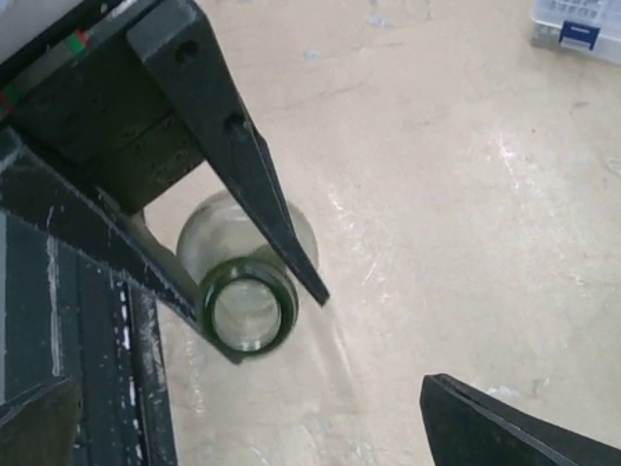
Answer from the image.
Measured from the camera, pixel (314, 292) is 228 mm away.
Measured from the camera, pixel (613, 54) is 487 mm away.
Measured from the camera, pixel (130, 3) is 165 mm away.
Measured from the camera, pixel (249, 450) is 425 mm away.
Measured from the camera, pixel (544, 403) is 406 mm away.
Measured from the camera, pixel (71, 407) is 133 mm away.
